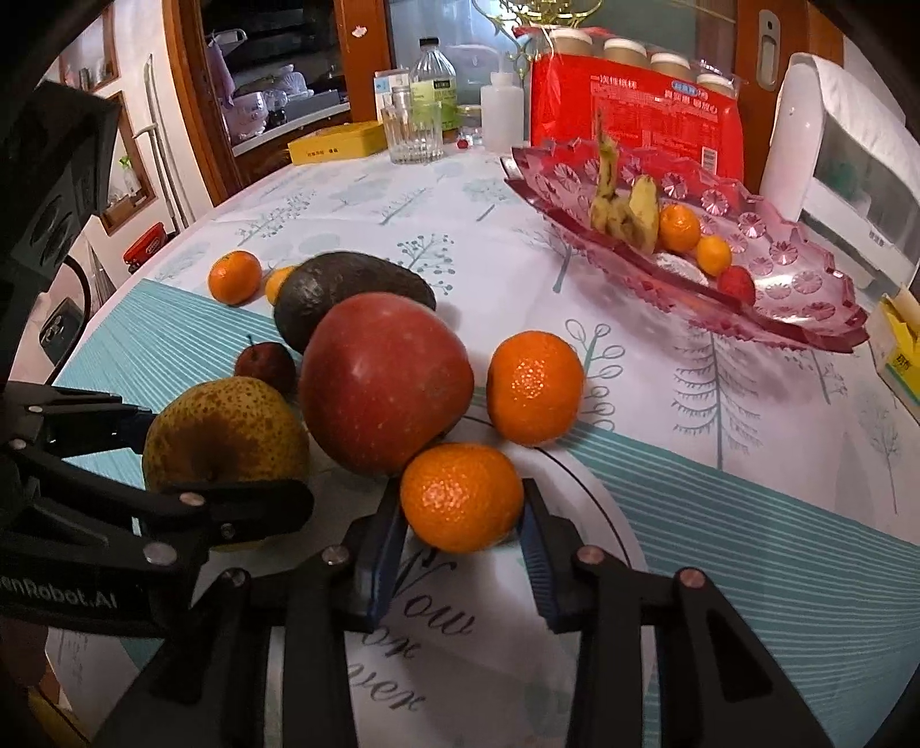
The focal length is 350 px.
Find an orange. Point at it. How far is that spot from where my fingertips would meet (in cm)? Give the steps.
Where the fingertips would meet: at (464, 492), depth: about 12.9 cm
Orange: at (461, 494), depth: about 9.5 cm
Forward = object depth - fingertip depth = 9.5 - 12.9 = -3.4 cm
Right of the fingertips: about -0.1 cm
Down from the fingertips: about -0.9 cm
Straight-line distance = sqrt(forward^2 + right^2 + down^2) = sqrt((-3.4)^2 + (-0.1)^2 + (-0.9)^2) = 3.5 cm
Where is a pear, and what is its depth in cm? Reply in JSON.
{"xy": [231, 430], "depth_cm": 9.5}
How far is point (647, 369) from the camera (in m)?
0.17
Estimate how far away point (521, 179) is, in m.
0.16
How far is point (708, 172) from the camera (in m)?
0.22
